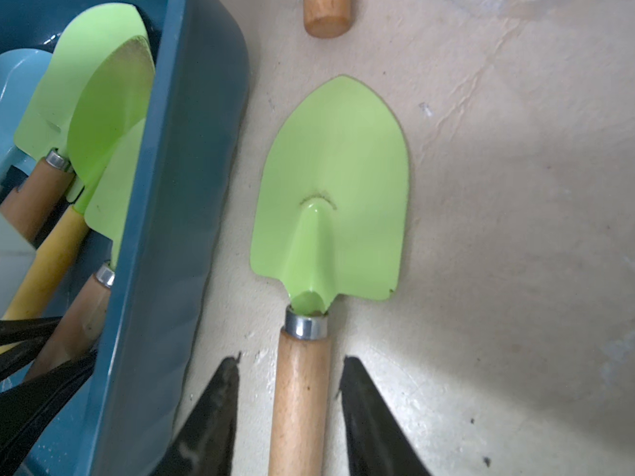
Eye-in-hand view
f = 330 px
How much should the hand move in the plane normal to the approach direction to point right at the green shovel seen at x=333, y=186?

Right 1.8 centimetres, up 2.7 centimetres.

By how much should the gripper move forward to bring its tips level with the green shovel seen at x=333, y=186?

7.0 centimetres.

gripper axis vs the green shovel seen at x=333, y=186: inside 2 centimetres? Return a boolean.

False

